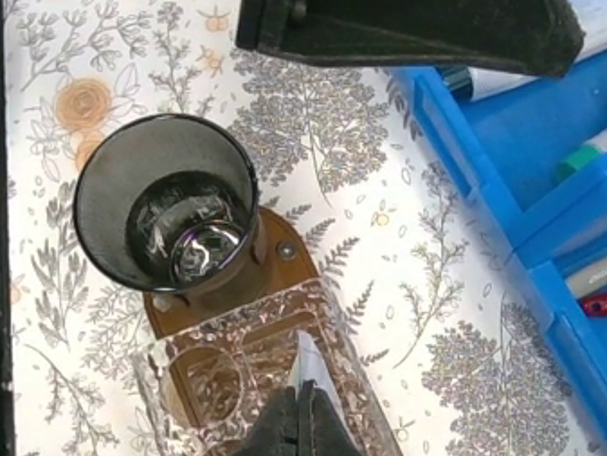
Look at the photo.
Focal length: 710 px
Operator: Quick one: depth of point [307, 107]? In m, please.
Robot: about 0.47 meters
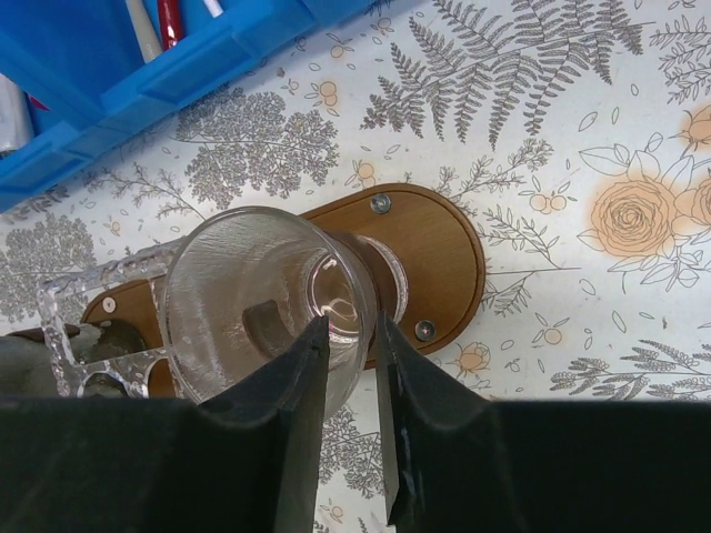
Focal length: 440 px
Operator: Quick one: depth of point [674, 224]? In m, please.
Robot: about 0.23 meters
